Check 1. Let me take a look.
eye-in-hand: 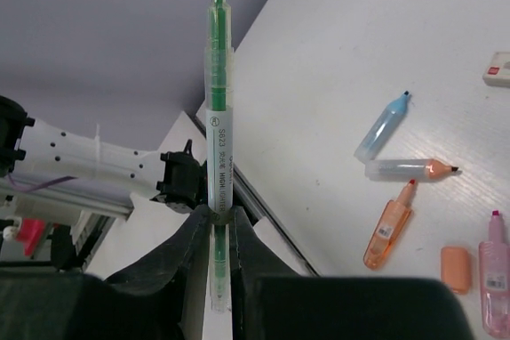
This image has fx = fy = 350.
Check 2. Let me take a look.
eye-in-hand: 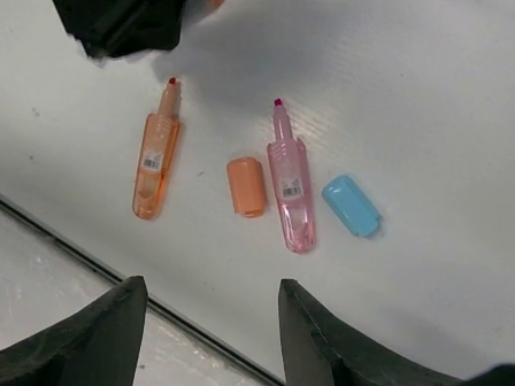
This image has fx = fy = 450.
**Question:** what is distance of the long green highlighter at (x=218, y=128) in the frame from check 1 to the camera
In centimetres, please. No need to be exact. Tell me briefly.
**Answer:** 12 centimetres from the camera.

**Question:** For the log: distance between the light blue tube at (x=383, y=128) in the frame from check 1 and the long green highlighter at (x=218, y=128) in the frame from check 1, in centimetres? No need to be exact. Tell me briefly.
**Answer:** approx 38 centimetres

